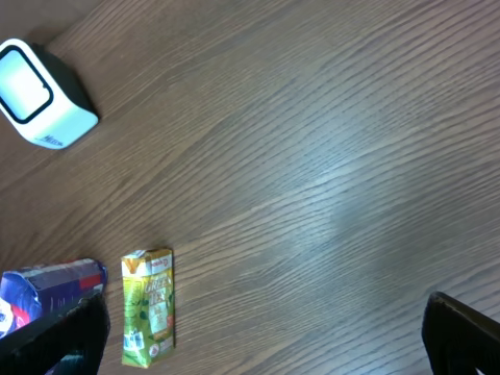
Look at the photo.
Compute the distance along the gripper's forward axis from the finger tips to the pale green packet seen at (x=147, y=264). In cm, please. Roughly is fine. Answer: 25
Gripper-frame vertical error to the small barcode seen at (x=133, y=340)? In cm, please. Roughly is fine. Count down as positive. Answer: 25
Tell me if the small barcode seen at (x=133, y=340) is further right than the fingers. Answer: no
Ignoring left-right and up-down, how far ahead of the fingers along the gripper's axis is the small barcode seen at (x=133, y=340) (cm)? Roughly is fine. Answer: 21
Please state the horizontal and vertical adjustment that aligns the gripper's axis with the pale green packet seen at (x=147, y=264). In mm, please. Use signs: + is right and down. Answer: -140, 180
